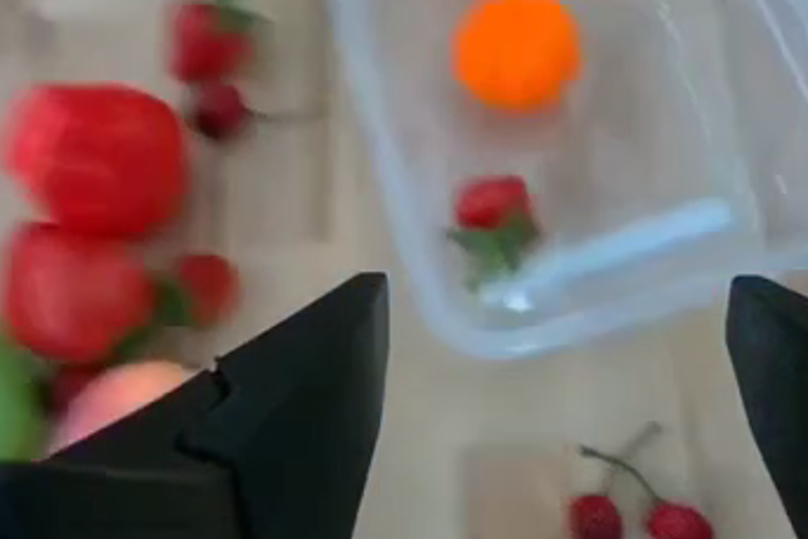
Working up from the photo's lower edge, would the orange ball be met later than the strawberry located at 490,204?
(a) yes (b) no
(a)
If the image were displayed upside down on a monitor, which of the tupperware or the strawberry located at 490,204 would a viewer see further down the screen?
(a) the strawberry (b) the tupperware
(a)
Moving sideways, through which edge could the tupperware leave the frame after the shorter trip: left or right?
(a) right (b) left
(a)
